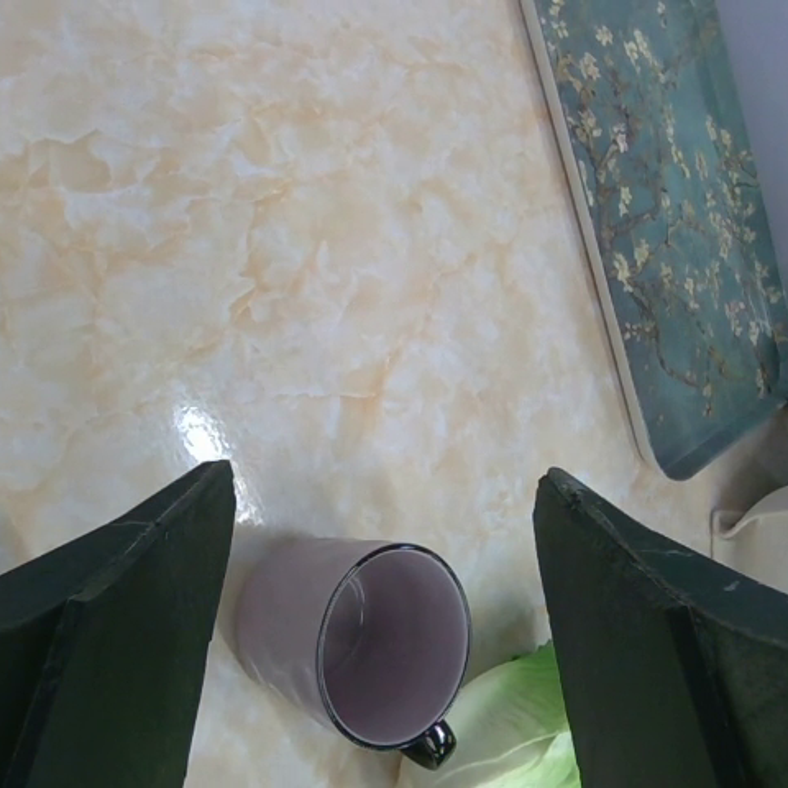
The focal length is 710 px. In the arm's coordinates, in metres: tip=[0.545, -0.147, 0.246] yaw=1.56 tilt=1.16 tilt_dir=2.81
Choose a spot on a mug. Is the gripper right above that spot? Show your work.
Mug: pixel (353, 623)
Where the gripper would land: (99, 508)
Error right in the picture ≈ 0.144 m
Error up in the picture ≈ -0.061 m
Picture right, in the arm's axes = (cos(yaw), sin(yaw)) = (cos(1.56), sin(1.56)) = (0.011, 1.000)
Picture up, in the arm's axes = (-sin(yaw), cos(yaw)) = (-1.000, 0.011)
Move = error right · picture right + error up · picture up = 0.144 · (0.011, 1.000) + (-0.061) · (-1.000, 0.011) = (0.063, 0.143) m
Goal = tip + move = (0.545, -0.147) + (0.063, 0.143) = (0.608, -0.004) m
Distance to move = √(0.063² + 0.143²) = 0.156 m
Lined up (within 0.02 m)? 0.156 ≥ 0.02, so no
